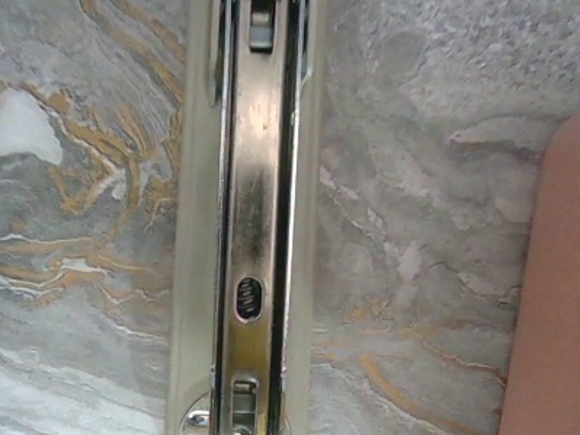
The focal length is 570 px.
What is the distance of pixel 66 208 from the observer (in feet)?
0.460

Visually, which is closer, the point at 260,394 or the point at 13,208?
the point at 260,394

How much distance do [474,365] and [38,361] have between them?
0.379ft

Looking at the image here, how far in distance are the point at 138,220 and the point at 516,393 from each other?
10.5cm

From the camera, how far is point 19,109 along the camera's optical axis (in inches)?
5.44

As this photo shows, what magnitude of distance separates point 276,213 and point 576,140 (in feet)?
0.229

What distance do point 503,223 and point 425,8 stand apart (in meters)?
0.058

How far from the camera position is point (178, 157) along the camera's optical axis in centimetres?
14.3

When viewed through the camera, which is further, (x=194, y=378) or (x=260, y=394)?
(x=194, y=378)

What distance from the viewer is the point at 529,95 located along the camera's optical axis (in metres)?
0.152

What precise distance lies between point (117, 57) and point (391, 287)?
9.1 centimetres

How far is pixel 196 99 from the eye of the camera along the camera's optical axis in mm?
141

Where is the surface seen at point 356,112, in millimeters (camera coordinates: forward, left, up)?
(147, -16, 26)

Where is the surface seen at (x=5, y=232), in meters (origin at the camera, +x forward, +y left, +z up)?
(0.139, 0.073, -0.004)

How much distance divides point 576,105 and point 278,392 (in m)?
0.105

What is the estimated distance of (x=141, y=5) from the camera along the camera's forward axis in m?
0.141

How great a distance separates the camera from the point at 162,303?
14.4 centimetres

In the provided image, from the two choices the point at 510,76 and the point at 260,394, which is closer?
the point at 260,394

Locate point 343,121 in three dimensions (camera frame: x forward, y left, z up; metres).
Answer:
(0.147, -0.013, 0.024)

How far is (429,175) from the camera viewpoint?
150mm

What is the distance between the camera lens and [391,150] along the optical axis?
0.487 ft
